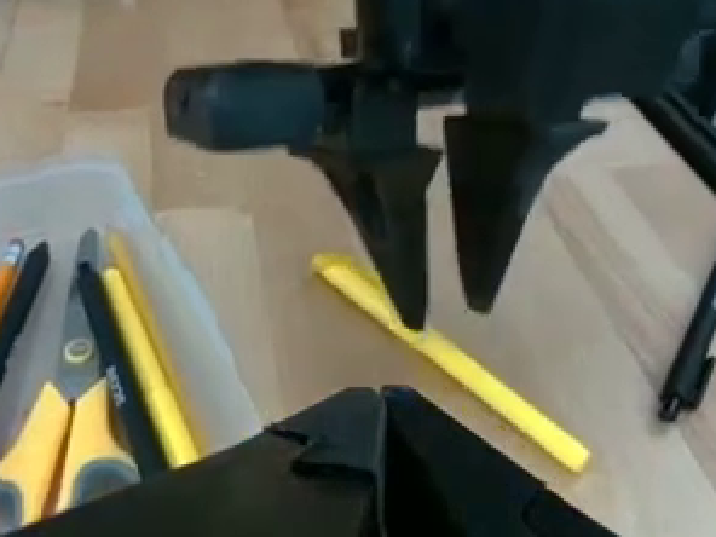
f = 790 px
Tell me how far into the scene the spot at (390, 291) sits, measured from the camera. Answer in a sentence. The spot at (390, 291) lies at roughly 28.3 cm from the camera.
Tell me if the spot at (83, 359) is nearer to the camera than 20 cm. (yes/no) no
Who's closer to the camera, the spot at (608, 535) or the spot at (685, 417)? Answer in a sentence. The spot at (608, 535) and the spot at (685, 417) differ in depth, and the closer of them is the spot at (608, 535).
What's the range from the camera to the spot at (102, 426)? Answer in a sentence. The camera is separated from the spot at (102, 426) by 26.0 cm.
